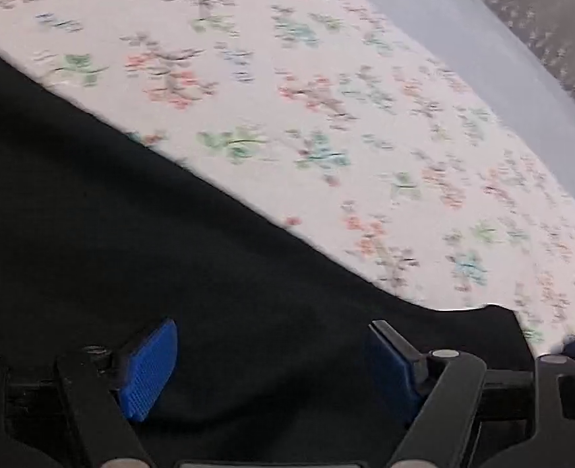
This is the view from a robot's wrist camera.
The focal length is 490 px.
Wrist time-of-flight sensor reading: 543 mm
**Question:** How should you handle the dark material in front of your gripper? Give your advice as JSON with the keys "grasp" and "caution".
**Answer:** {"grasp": "pinch a fold or edge of the fabric between the fingers", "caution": "lift slowly so it does not snag or drag the patterned cloth beside it"}

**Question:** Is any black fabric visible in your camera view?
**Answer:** Yes, black fabric fills much of the lower part of the view.

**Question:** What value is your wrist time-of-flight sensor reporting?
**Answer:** My wrist time-of-flight sensor is reporting 543 mm.

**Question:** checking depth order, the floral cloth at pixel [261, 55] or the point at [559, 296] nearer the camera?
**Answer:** The floral cloth at pixel [261, 55].

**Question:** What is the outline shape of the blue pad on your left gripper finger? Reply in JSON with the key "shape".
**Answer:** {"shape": "slanted, elongated quadrilateral"}

